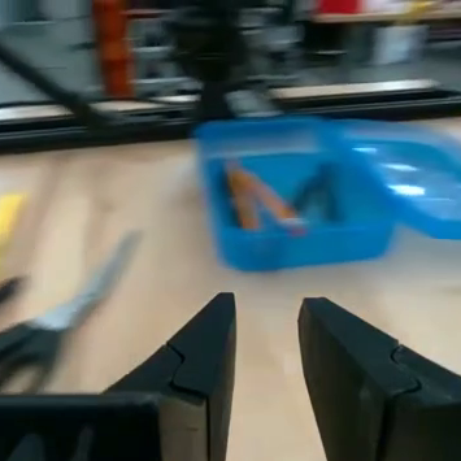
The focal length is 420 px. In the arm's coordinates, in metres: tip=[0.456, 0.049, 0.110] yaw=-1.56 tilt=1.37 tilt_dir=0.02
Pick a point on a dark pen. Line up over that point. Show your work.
Dark pen: pixel (330, 192)
Spot straight below the gripper: below the picture
Gap right in the picture ~ 0.080 m
Gap up in the picture ~ 0.264 m
Picture right, in the arm's axes = (cos(yaw), sin(yaw)) = (cos(-1.56), sin(-1.56)) = (0.011, -1.000)
Picture up, in the arm's axes = (-sin(yaw), cos(yaw)) = (1.000, 0.011)
Move = gap right * picture right + gap up * picture up = 0.080 * (0.011, -1.000) + 0.264 * (1.000, 0.011) = (0.265, -0.077) m
New position = tip + move = (0.456, 0.049) + (0.265, -0.077) = (0.721, -0.028) m
Length of the move = sqrt(0.265**2 + (-0.077)**2) = 0.276 m
Lined up to begin with (within 0.02 m)? 0.276 >= 0.02, so no
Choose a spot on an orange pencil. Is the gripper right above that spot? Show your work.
Orange pencil: pixel (253, 196)
Spot straight below the gripper: below the picture
Gap right in the picture ~ 0.008 m
Gap up in the picture ~ 0.239 m
Picture right, in the arm's axes = (cos(yaw), sin(yaw)) = (cos(-1.56), sin(-1.56)) = (0.011, -1.000)
Picture up, in the arm's axes = (-sin(yaw), cos(yaw)) = (1.000, 0.011)
Move = gap right * picture right + gap up * picture up = 0.008 * (0.011, -1.000) + 0.239 * (1.000, 0.011) = (0.239, -0.005) m
New position = tip + move = (0.456, 0.049) + (0.239, -0.005) = (0.695, 0.044) m
Length of the move = sqrt(0.239**2 + (-0.005)**2) = 0.239 m
Lined up (within 0.02 m)? 0.239 >= 0.02, so no
